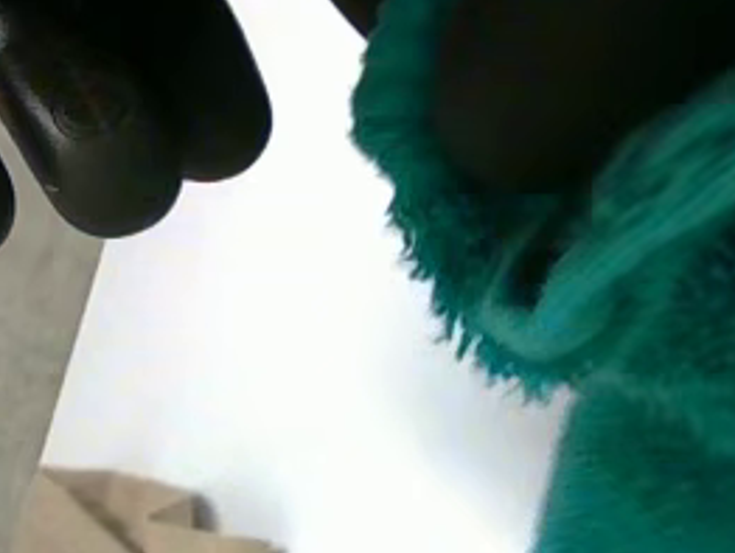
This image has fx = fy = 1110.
Depth order question: does point [105, 453] come after point [245, 310] going away from the camera? Write 1 for yes and 0 for no. 1
Depth order question: does point [239, 526] come after point [281, 119] going away from the camera? Write 1 for yes and 0 for no. 0
Depth order question: does point [298, 136] come after point [382, 428] going away from the camera? Write 1 for yes and 0 for no. 1
What's the z-distance of point [281, 200] from the camera? Measure in inches. ~15.6 inches
How far are point [281, 119] and point [245, 310] from each other? Measure in inches. ~3.0 inches
how far away is point [298, 136] from point [105, 453]
Measure in inches. ~7.3 inches
how far away is point [382, 428] from point [239, 526]
Measure in inches. ~3.2 inches
